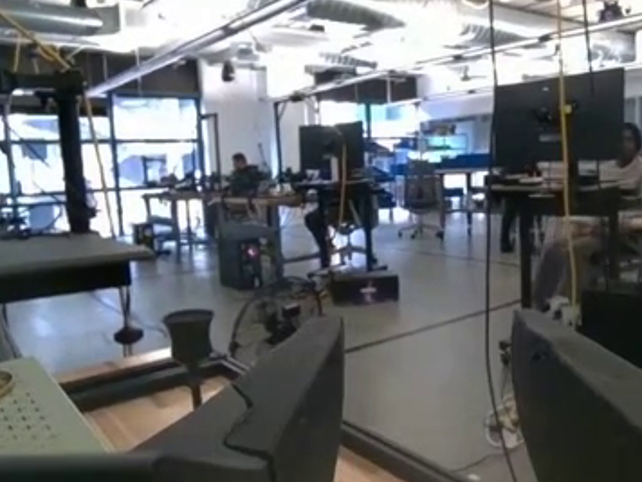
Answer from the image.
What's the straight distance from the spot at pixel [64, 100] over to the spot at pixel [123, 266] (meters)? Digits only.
0.55

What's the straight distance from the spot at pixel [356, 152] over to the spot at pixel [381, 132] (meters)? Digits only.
0.38

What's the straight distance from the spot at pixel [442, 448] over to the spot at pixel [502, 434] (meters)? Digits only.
0.27

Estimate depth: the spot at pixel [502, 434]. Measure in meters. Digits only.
2.39

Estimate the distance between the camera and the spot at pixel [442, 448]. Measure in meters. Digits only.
2.33

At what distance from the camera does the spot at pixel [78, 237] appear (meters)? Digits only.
1.37

